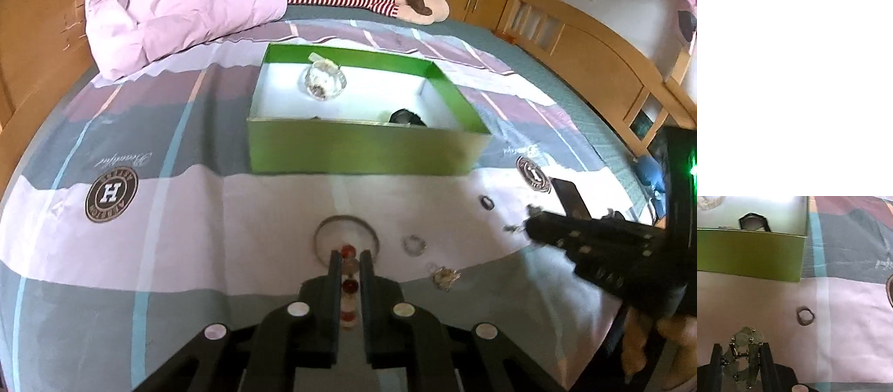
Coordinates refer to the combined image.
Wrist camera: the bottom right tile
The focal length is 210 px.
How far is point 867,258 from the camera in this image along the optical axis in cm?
30.7

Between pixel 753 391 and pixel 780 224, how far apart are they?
256 mm

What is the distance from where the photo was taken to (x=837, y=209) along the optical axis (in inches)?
14.85

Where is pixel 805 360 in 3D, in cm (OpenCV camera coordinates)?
(1.2, 6.6, 20.9)

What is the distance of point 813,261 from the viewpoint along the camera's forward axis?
0.29 meters

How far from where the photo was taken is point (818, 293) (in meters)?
0.26

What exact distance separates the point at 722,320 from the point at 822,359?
0.382 ft

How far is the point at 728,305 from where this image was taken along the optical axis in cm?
23.7

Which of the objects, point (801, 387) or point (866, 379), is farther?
point (866, 379)

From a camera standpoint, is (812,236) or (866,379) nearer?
(866,379)

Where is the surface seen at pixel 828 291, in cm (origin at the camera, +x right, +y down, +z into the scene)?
(4.2, -0.3, 26.3)

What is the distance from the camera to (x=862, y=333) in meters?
0.23

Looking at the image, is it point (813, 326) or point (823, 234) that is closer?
point (813, 326)

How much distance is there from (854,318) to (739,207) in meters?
0.27

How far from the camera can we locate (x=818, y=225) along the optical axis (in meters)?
0.34

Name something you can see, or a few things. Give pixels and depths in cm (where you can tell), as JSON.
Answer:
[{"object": "green box", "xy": [711, 254], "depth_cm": 23.5}, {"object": "dark ring", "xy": [805, 316]}, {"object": "green stone bracelet", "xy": [744, 361]}]

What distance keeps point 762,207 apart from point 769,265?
0.573 feet

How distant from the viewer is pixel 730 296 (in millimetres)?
245
